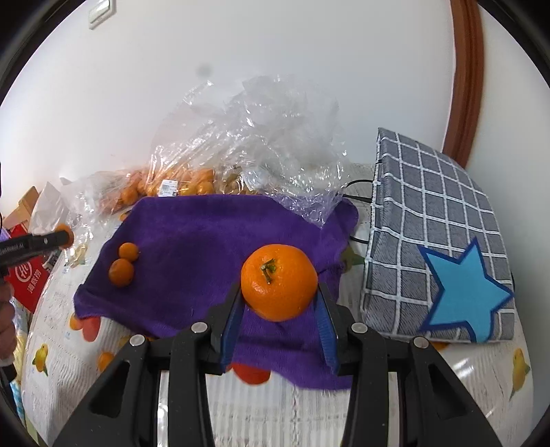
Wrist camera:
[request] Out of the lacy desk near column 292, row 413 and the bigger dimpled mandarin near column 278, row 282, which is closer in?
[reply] The bigger dimpled mandarin
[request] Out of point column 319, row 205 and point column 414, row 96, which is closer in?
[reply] Point column 319, row 205
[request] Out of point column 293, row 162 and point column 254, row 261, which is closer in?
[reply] Point column 254, row 261
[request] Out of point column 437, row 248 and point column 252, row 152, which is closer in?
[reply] Point column 437, row 248
